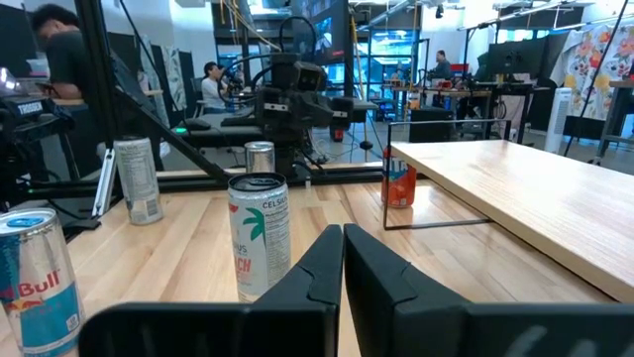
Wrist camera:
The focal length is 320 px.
- Determine whether the point at column 578, row 74 is positioned farther from the camera than the point at column 370, row 31. Return a boolean.
- False
- how much further is the point at column 454, row 180 than the point at column 392, row 274 from the cam
[inches]
- 10.5 in
- Camera distance of the point at column 399, row 296, in inches?
- 2.4 in
- Is the point at column 546, row 24 farther from the camera than the point at column 143, row 292, or is it the other way around?
- The point at column 546, row 24
